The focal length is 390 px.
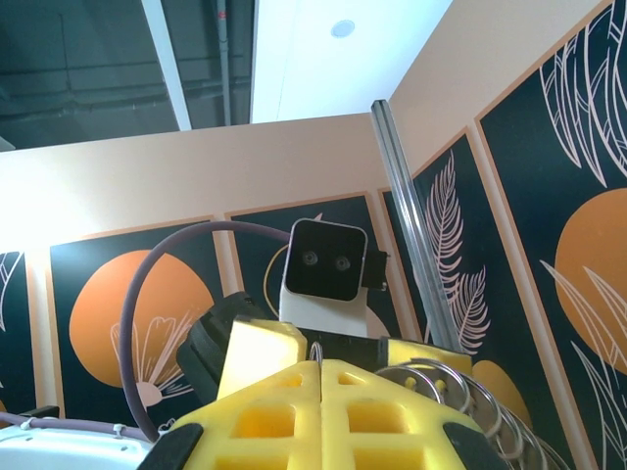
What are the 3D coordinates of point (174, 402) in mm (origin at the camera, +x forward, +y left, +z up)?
(718, 258, -306)

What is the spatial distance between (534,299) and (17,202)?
0.940m

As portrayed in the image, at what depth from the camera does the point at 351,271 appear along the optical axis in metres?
0.216

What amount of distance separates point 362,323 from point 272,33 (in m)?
2.194

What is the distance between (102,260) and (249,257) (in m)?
0.283

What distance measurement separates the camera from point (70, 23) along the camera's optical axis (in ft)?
7.401

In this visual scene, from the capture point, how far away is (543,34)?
49.8cm

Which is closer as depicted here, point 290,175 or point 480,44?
point 480,44

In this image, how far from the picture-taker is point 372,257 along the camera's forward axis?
8.61 inches

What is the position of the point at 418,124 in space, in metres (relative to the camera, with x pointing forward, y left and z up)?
(0.815, -0.223, 0.241)

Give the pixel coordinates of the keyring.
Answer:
[486, 403]

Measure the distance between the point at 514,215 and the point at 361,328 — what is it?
492mm

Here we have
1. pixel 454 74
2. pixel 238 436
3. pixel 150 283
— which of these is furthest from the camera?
pixel 150 283

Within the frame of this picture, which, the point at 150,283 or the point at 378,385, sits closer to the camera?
the point at 378,385

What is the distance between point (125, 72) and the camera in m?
2.574

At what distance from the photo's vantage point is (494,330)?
27.52 inches

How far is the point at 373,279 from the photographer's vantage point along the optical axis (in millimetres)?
218

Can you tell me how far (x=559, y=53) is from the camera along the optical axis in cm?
48.0
